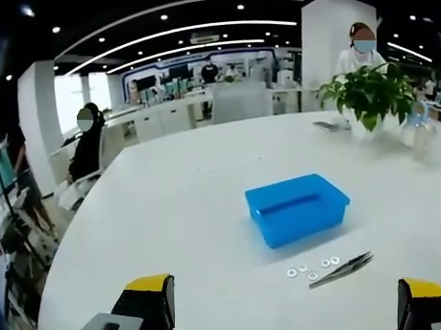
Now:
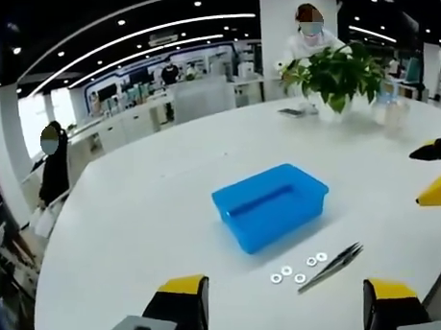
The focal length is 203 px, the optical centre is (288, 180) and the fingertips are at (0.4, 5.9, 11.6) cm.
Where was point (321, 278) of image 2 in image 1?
[332, 279]
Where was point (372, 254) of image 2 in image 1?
[381, 265]
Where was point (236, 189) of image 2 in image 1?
[267, 191]
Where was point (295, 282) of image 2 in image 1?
[308, 279]
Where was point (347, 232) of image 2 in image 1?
[362, 242]
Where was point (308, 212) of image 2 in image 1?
[330, 220]
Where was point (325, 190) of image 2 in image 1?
[346, 201]
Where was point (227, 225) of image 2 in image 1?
[255, 222]
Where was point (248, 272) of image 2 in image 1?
[268, 265]
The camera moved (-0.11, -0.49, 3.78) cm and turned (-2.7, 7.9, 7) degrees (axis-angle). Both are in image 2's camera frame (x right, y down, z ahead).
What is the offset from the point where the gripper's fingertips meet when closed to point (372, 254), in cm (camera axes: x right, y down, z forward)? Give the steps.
Same point in image 1: (381, 265)
Lens distortion: too large to triangulate
Estimated depth ~ 27.5 cm
Right of the camera ~ 12.8 cm
Down from the camera ~ 11.4 cm
From the fingertips = (right, down, depth) - fingertips = (12.8, 11.4, 27.5) - (0.4, 5.9, 11.6) = (12.4, 5.5, 15.9) cm
Between the fingers? no
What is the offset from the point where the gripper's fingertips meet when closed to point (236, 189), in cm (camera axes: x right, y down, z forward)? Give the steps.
Same point in image 1: (267, 191)
Lens distortion: small
With the camera's turn undone = (267, 191) rotated by (2.7, -7.9, -7) degrees = (239, 186)
Parallax in x = 239 - 236 = 3 px, too small to triangulate
Estimated depth ~ 36.1 cm
Right of the camera = (x - centre x) * depth / focal length = (236 - 288) * 36.1 / 203 = -9.2 cm
Down from the camera = (y - centre y) * depth / focal length = (189 - 180) * 36.1 / 203 = 1.6 cm
From the fingertips = (right, down, depth) - fingertips = (-9.2, 1.6, 36.1) - (0.4, 5.9, 11.6) = (-9.6, -4.3, 24.5) cm
Between the fingers? no
